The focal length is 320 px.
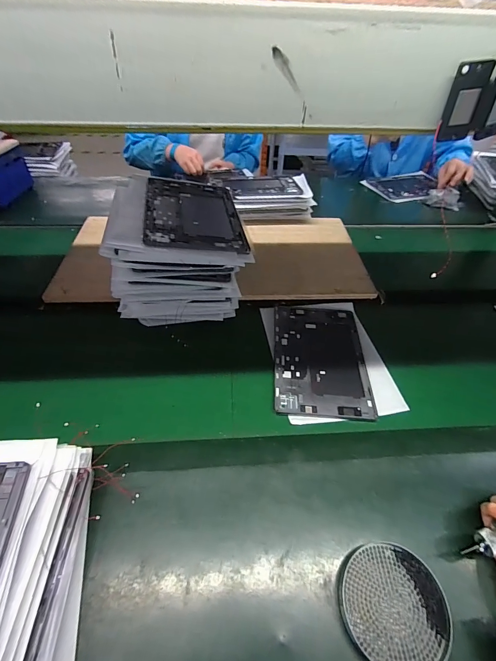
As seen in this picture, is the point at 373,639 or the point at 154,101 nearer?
the point at 373,639

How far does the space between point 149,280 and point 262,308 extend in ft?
0.80

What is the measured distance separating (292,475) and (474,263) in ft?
3.83

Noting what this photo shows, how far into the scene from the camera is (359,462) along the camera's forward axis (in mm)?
467

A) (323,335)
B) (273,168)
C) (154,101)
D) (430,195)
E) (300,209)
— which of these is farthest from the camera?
(273,168)

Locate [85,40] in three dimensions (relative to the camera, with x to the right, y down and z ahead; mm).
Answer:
(-216, -388, 426)

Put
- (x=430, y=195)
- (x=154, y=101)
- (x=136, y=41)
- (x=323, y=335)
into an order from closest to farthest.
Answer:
(x=136, y=41)
(x=154, y=101)
(x=323, y=335)
(x=430, y=195)

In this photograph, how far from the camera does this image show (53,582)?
32.5 cm

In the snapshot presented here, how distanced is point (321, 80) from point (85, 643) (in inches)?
20.54

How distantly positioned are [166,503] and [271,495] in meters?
0.14

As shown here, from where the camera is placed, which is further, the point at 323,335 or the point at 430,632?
the point at 323,335

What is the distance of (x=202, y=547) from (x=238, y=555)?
0.146 ft

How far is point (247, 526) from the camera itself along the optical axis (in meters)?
0.41

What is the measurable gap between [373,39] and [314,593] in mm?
492

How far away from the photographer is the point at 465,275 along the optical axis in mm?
1217

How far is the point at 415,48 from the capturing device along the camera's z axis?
16.1cm

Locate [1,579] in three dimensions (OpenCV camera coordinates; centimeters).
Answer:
(-22.6, 22.8, 29.2)

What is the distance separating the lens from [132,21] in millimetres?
431

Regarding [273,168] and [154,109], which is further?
[273,168]

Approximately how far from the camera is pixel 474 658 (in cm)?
33.5

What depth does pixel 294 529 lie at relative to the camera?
408 mm

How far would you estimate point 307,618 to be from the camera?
352 millimetres

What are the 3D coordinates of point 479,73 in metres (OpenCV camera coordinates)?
(0.121, -0.134, 0.166)
